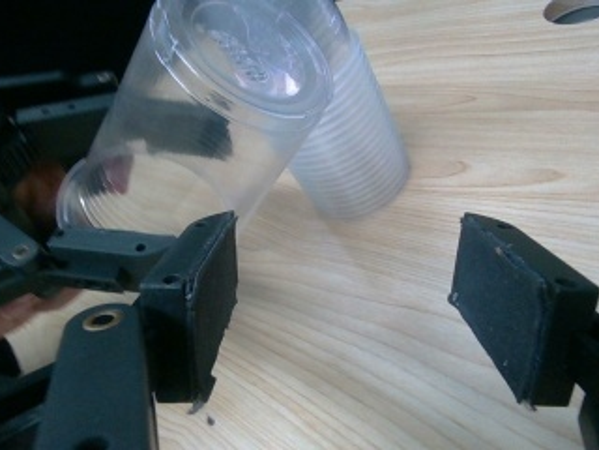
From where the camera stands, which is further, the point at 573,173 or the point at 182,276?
the point at 573,173

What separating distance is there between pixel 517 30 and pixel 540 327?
1.010 feet

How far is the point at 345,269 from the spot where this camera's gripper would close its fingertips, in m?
0.127

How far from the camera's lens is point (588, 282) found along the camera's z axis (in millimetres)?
69

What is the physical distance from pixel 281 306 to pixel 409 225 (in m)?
0.088

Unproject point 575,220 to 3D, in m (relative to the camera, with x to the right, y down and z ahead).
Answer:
(0.132, -0.002, 0.191)

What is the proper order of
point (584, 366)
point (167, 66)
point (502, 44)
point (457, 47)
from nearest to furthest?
point (584, 366), point (167, 66), point (502, 44), point (457, 47)

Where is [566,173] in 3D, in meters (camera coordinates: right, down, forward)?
(0.139, -0.027, 0.209)

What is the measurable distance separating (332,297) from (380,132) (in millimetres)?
96

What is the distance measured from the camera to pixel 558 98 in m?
0.243

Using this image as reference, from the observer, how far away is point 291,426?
193 mm

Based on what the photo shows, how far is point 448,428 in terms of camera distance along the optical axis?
0.163 m

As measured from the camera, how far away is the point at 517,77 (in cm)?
27.0

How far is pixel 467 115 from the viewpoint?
0.270 metres

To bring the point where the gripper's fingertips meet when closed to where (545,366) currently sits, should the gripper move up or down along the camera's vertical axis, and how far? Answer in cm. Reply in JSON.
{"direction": "down", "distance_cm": 1.7}

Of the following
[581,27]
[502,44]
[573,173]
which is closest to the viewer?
[573,173]

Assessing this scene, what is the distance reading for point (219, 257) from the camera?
8.8cm

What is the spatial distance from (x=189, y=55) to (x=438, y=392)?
161mm

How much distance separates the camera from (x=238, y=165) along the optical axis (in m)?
0.116

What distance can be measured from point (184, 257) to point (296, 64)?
67 millimetres

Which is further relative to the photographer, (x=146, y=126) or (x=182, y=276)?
(x=146, y=126)

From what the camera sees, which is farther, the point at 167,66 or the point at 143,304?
the point at 167,66

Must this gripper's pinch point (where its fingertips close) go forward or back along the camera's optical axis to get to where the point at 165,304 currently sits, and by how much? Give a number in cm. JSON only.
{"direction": "back", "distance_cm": 4.3}

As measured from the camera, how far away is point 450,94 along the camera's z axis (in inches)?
11.46

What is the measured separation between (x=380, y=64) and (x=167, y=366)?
1.138 ft

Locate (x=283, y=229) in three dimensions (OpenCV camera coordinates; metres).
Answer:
(-0.011, 0.003, 0.282)

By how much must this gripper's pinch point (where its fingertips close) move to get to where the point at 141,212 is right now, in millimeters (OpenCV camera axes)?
(-61, -12, 17)
